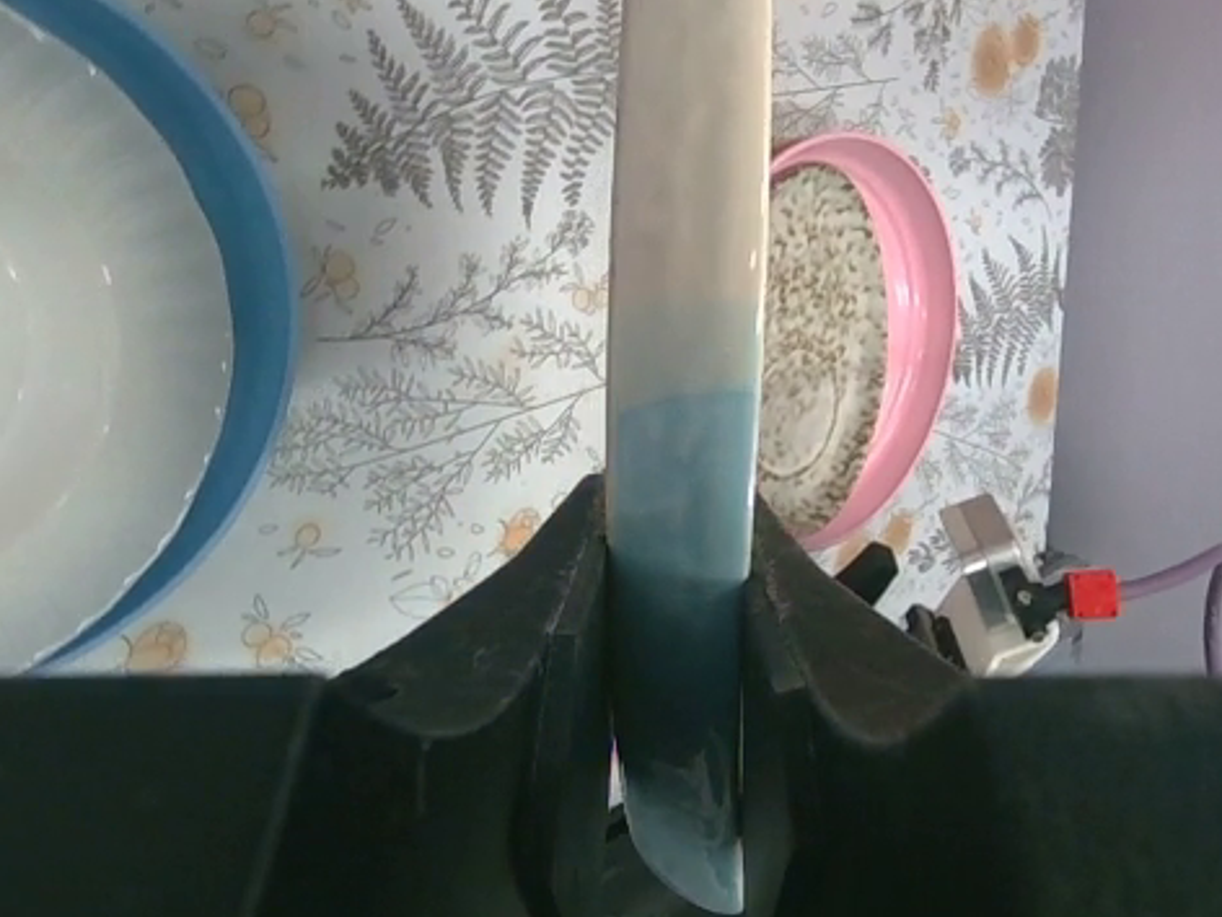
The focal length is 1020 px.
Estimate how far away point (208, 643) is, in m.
0.33
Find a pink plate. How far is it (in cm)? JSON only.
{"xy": [917, 252], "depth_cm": 52.2}
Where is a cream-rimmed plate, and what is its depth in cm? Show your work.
Position in the image: (55, 304)
Endpoints: (53, 40), (53, 646)
Size in pixels = 646 - 40 = 606 px
True size ≈ 15.4 cm
Depth = focal length × true size / size in pixels = 1020 × 15.4 / 606 = 25.9 cm
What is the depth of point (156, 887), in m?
0.03
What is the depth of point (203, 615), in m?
0.33
